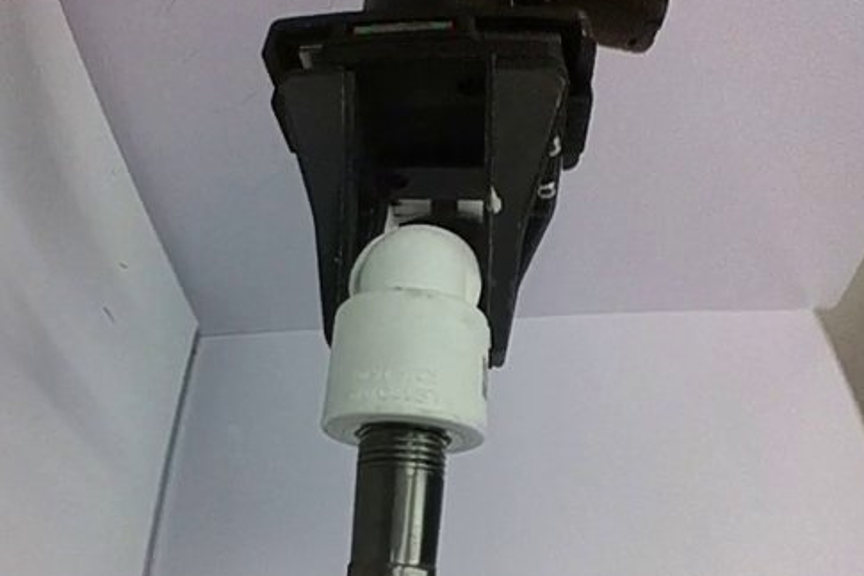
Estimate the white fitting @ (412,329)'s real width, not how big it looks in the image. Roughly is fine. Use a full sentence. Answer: The white fitting @ (412,329) measures 35 millimeters across.
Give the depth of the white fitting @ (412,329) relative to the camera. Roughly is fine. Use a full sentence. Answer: The camera sees the white fitting @ (412,329) at a depth of 130 millimeters.
